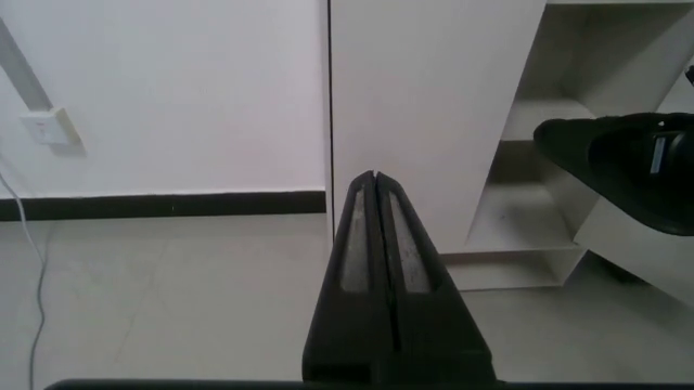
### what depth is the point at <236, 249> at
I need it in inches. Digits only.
30.3

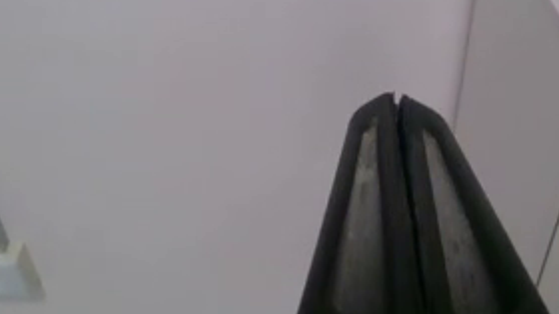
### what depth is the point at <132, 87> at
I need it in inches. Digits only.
26.7

